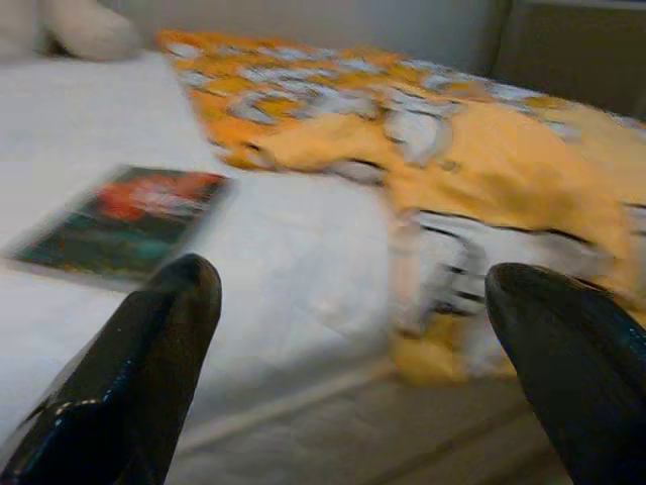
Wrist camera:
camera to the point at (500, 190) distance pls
Depth: 474 mm.
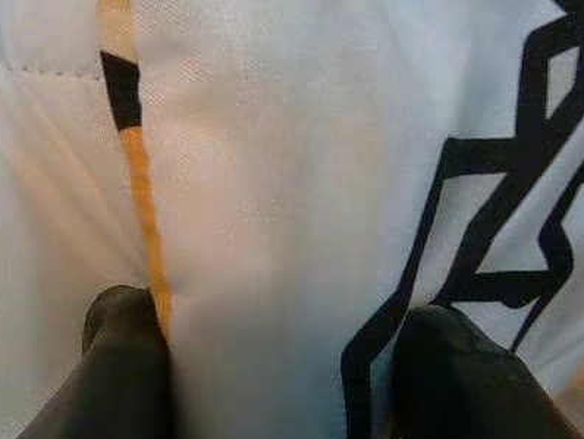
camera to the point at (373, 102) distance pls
Depth: 75 mm.
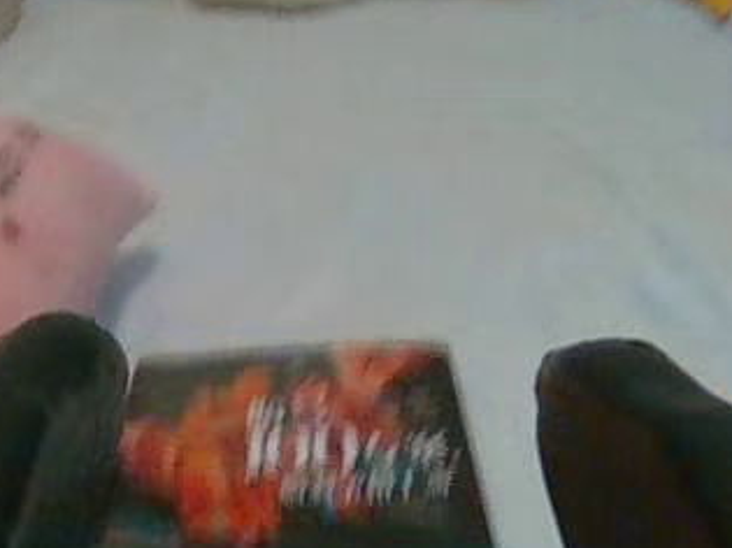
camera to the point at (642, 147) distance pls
Depth: 677 mm.
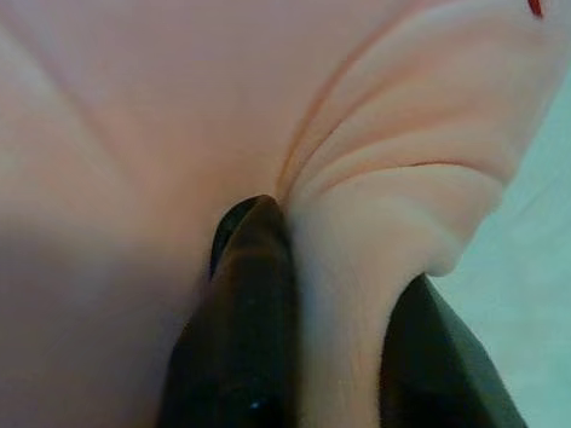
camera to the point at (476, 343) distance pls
Depth: 65 mm.
